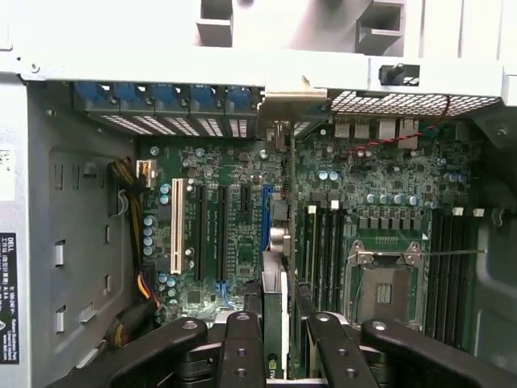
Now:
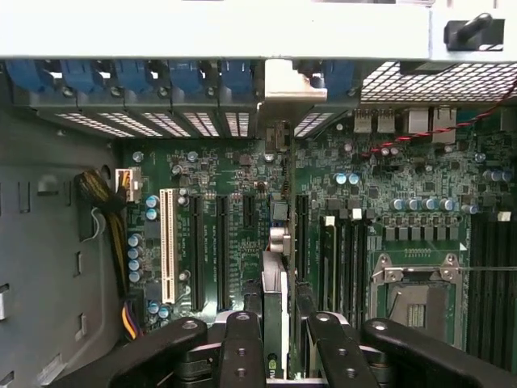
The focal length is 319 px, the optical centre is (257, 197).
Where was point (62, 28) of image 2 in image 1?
[123, 62]
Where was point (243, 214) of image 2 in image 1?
[240, 202]
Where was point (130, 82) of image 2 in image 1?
[161, 95]
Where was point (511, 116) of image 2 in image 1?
[465, 129]
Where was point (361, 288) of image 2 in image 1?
[337, 268]
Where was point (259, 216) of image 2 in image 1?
[254, 204]
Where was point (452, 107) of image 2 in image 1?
[415, 119]
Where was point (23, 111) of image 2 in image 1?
[77, 113]
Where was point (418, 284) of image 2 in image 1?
[385, 266]
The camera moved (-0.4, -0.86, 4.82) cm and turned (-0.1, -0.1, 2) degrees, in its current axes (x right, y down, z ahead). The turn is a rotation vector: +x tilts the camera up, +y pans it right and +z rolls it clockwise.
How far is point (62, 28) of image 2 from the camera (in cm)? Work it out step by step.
Match in image 1: (123, 62)
Lens distortion: small
Without the rotation = (123, 62) rotated by (0.1, 0.1, -2) degrees = (119, 66)
Disparity in x = 119 − 62 = 57 px
Pixels from centre = 119 − 257 = -138 px
Depth = (focal length × move right − pixels from centre × move ahead) ÷ disparity = (319 × (-0.4) − (-138) × 4.82) ÷ 57 = (-127.6 − (-665.16)) ÷ 57 = 537.56 ÷ 57 = 9.4 cm
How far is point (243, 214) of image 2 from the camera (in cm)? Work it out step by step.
Match in image 1: (240, 202)
Lens distortion: small
Without the rotation = (240, 202) rotated by (0.1, 0.1, -2) degrees = (241, 202)
Disparity in y = 202 − 214 = -12 px
Pixels from centre = 202 − 197 = 5 px
Depth = (focal length × move down − pixels from centre × move ahead) ÷ disparity = (319 × (-0.86) − 5 × 4.82) ÷ (-12) = (-274.34 − 24.1) ÷ (-12) = -298.44 ÷ (-12) = 24.9 cm
